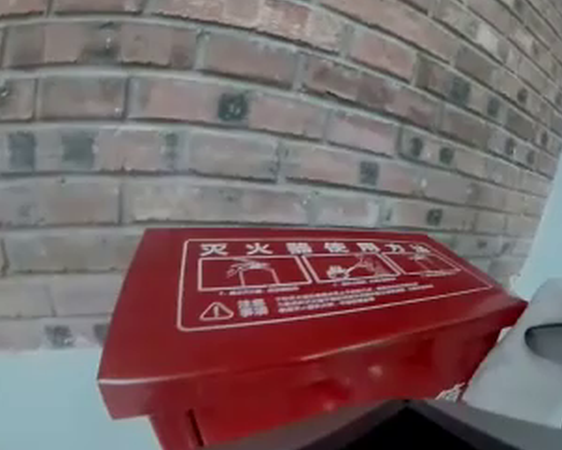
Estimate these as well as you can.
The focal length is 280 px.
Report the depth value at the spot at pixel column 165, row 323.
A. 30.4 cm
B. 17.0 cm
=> B.
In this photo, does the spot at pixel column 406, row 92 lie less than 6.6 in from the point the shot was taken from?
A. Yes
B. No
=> B.
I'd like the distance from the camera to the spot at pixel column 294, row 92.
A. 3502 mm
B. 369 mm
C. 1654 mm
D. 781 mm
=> B.
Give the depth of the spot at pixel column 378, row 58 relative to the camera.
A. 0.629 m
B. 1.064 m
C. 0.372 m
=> C.
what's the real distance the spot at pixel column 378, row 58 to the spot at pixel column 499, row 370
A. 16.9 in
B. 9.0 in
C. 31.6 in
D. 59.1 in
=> A.
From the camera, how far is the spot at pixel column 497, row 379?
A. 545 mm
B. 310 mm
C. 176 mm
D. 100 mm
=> C.
